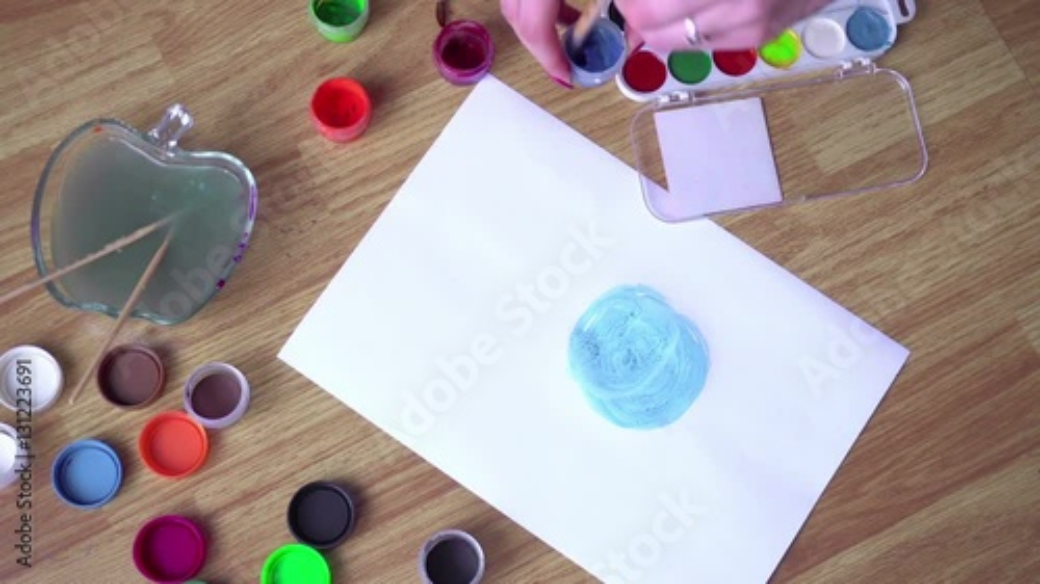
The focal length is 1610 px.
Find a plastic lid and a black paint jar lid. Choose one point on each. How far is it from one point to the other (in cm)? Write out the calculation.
Plastic lid: at (86, 474), depth ≈ 90.6 cm
Black paint jar lid: at (321, 514), depth ≈ 90.6 cm
Offset across the image ≈ 13.4 cm
Depth offset = 90.6 - 90.6 = 0.0 cm
Total distance = √(offset across the image² + depth offset²) = √(13.4² + 0.0²) = 13.4 cm
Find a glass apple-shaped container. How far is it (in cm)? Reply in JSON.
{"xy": [134, 200], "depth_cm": 92.3}
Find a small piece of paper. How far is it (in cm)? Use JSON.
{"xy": [718, 156], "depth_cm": 96.8}
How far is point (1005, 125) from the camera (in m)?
0.97
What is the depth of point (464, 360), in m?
0.93
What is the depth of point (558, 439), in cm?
93.0
